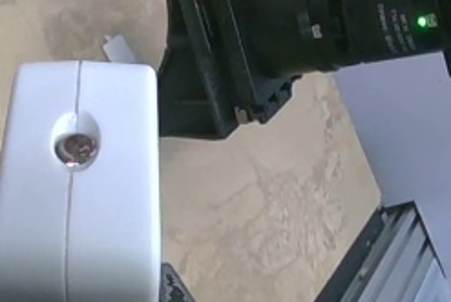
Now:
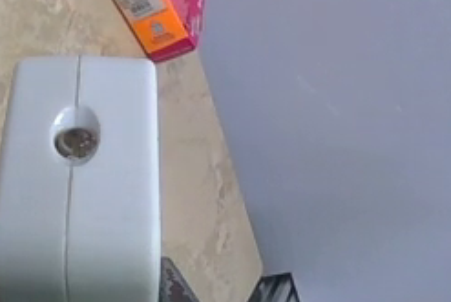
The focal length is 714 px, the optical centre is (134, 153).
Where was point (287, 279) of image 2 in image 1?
[411, 207]
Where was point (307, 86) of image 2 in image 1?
hidden
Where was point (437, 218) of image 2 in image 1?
out of view
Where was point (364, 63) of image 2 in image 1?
out of view
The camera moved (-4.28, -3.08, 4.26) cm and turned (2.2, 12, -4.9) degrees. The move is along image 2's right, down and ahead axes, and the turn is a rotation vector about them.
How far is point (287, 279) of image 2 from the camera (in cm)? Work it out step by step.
Match in image 1: (411, 207)
Lens distortion: small
Without the rotation = (411, 207) rotated by (-2.2, -12, 4.9) degrees = (244, 247)
Disparity in x = 244 − 287 = -43 px
Pixels from centre = 244 − 134 = 110 px
Depth = (focal length × move right − pixels from centre × move ahead) / disparity = (714 × (-4.28) − 110 × 4.26) / (-43) = (-3055.92 − 468.6) / (-43) = -3524.52 / (-43) = 82.0 cm
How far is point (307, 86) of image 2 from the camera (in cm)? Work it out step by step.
Match in image 1: hidden, so can't triangulate
Depth ≈ 74.0 cm
